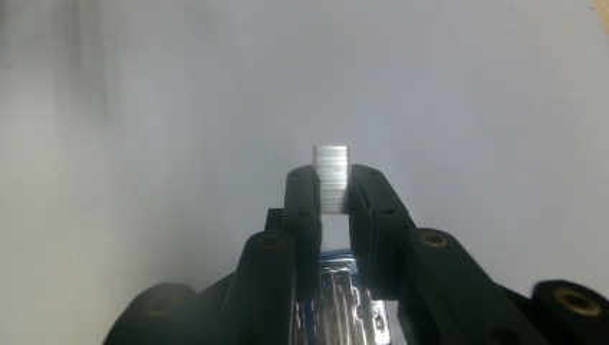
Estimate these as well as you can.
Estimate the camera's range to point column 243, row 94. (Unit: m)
0.21 m from the camera.

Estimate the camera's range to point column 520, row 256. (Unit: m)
0.18 m from the camera.

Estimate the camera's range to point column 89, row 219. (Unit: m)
0.20 m from the camera.

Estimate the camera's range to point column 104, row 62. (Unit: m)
0.22 m from the camera.

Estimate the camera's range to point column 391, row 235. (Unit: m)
0.07 m from the camera.

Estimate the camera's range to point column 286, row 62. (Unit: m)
0.22 m from the camera.

